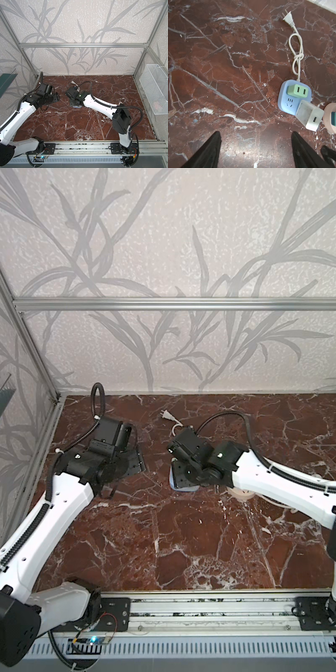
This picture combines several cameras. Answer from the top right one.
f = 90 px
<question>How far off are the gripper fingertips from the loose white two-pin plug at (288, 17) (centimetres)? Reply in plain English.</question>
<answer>Straight-line range from the fingertips to the loose white two-pin plug at (288, 17): 38.3 centimetres.</answer>
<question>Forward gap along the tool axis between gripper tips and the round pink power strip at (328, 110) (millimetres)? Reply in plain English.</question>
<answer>The forward distance from the fingertips along the gripper's pointing direction to the round pink power strip at (328, 110) is 189 millimetres.</answer>
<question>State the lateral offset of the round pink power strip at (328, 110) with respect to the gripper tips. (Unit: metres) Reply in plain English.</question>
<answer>The sideways correction needed to align the end effector with the round pink power strip at (328, 110) is 0.250 metres to the right.</answer>
